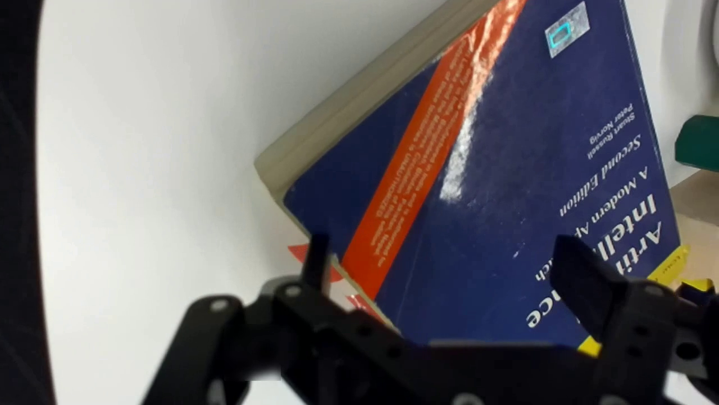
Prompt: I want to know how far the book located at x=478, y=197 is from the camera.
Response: 193mm

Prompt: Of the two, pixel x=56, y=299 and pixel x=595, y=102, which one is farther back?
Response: Pixel x=595, y=102

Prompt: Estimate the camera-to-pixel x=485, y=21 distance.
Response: 167mm

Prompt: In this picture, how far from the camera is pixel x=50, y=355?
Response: 184mm

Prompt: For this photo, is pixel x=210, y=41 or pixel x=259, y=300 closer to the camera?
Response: Pixel x=259, y=300

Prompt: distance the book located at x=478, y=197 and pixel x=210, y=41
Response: 136mm

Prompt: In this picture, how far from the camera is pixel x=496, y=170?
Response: 193mm

